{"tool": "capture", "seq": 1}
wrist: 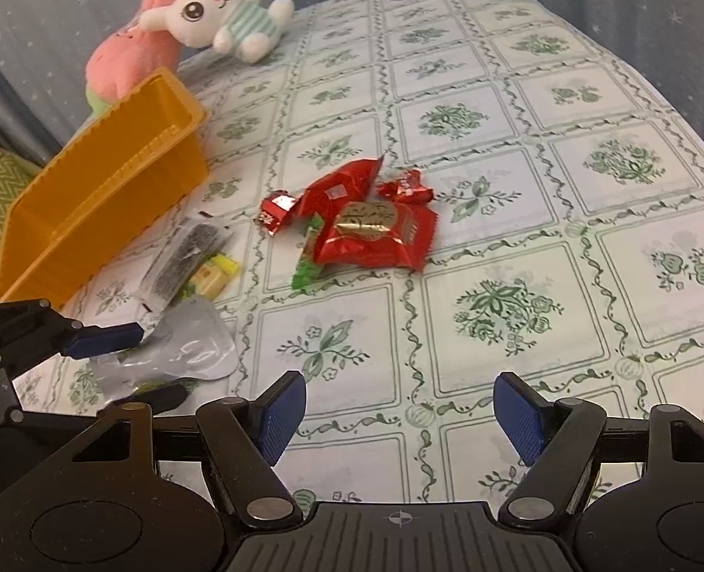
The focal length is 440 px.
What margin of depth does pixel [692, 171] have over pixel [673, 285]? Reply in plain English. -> Roughly 0.031 m farther from the camera.
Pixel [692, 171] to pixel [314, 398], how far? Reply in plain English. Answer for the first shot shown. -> Looks like 0.266 m.
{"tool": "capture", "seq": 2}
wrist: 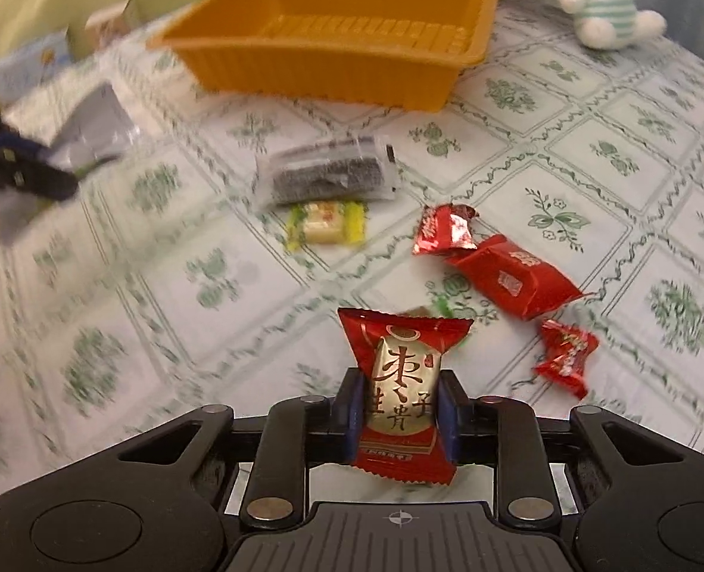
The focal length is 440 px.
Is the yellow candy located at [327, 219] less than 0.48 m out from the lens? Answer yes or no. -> Yes.
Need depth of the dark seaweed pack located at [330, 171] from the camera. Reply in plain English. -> Roughly 0.254 m from the viewpoint.
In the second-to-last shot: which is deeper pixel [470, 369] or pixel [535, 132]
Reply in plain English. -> Farther: pixel [535, 132]
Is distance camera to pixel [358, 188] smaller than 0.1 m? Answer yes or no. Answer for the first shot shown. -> No.
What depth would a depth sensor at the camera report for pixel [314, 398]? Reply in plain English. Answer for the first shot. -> 0.225 m.
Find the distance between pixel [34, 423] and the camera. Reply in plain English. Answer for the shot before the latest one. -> Pixel [34, 423] sits about 0.166 m away.
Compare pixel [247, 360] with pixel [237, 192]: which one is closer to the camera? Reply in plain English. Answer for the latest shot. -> It looks like pixel [247, 360] is nearer.
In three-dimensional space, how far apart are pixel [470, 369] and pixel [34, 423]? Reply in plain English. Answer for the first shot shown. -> Roughly 0.214 m.
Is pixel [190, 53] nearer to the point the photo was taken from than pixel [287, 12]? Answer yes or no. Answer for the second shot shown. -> Yes.
